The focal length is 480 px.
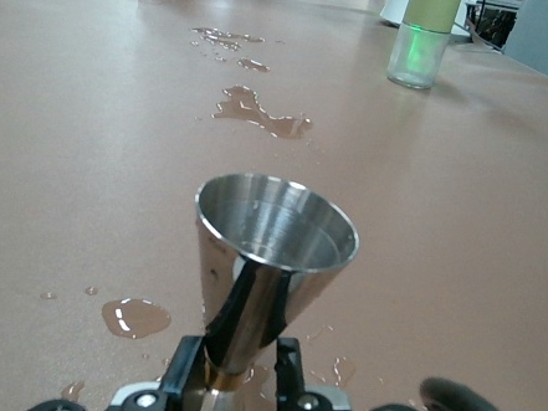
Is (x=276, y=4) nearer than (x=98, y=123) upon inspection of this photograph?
No

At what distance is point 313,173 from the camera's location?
428mm

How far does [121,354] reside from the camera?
23.1 cm

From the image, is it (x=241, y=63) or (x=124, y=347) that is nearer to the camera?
(x=124, y=347)

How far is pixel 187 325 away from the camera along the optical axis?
0.833ft

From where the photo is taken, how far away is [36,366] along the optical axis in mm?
217

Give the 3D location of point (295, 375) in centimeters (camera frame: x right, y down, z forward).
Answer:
(0.6, 4.8, 13.6)

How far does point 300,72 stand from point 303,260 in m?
0.59

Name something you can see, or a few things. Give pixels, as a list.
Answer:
- shiny grey metal goblet-like cup (266, 256)

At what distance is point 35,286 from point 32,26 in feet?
1.75

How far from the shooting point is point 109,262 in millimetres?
284

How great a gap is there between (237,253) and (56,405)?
55 mm

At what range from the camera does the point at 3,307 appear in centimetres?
24.2

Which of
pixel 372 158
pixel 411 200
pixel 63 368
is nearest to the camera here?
pixel 63 368

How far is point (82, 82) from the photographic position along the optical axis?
0.51 meters

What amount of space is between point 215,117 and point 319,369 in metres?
0.32

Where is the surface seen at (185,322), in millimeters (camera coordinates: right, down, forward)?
(-47, 62, 256)

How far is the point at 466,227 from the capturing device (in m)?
0.39
